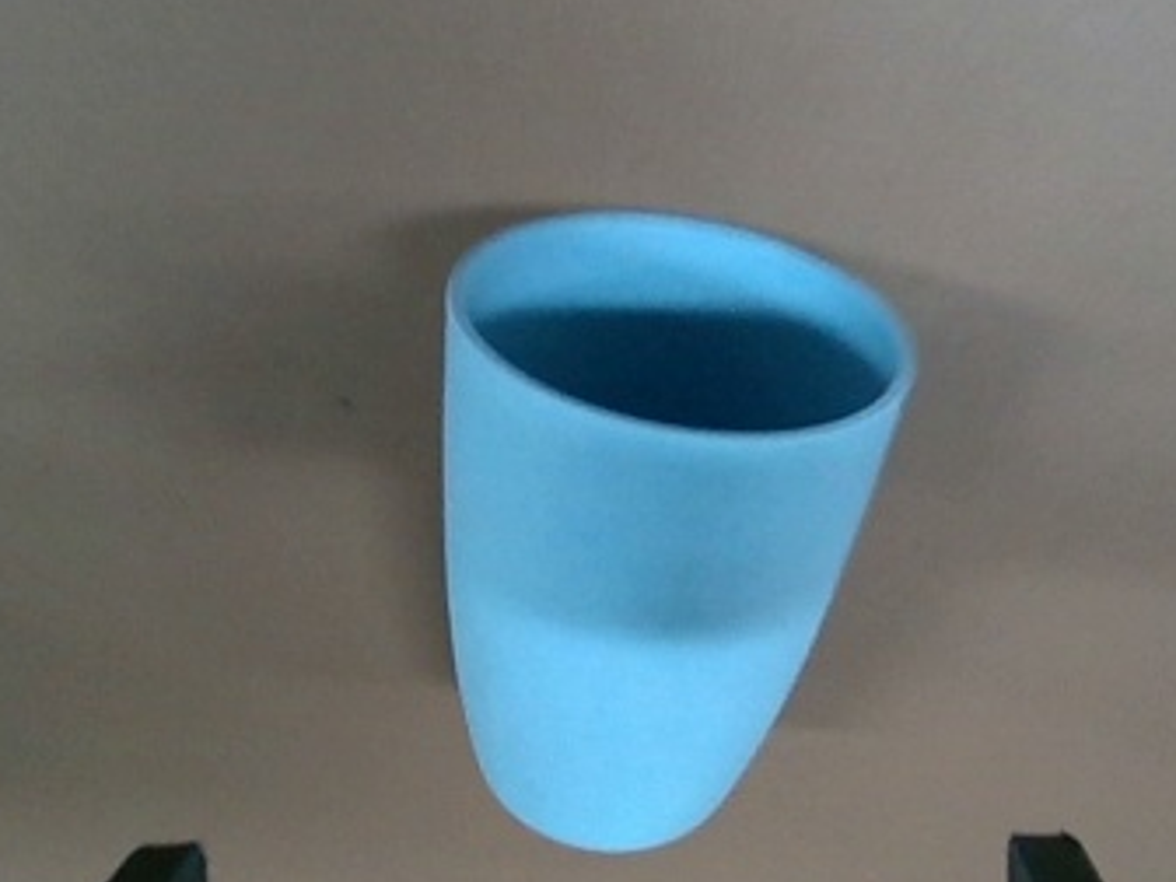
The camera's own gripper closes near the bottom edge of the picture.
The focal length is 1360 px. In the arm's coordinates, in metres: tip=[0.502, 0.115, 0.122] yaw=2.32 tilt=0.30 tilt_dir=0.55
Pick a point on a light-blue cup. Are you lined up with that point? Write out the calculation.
Light-blue cup: pixel (673, 390)
Spot straight below the gripper: (652, 590)
Gap right in the picture ≈ 0.000 m
Gap up in the picture ≈ 0.008 m
Picture right, in the arm's axes = (cos(yaw), sin(yaw)) = (cos(2.32), sin(2.32)) = (-0.681, 0.732)
Picture up, in the arm's axes = (-sin(yaw), cos(yaw)) = (-0.732, -0.681)
Move = gap right × picture right + gap up × picture up = 0.000 × (-0.681, 0.732) + 0.008 × (-0.732, -0.681) = (-0.006, -0.005) m
Target = tip + move = (0.502, 0.115) + (-0.006, -0.005) = (0.496, 0.110) m
Length of the move = √((-0.006)² + (-0.005)²) = 0.008 m
Lined up (within 0.02 m)? 0.008 < 0.02, so yes
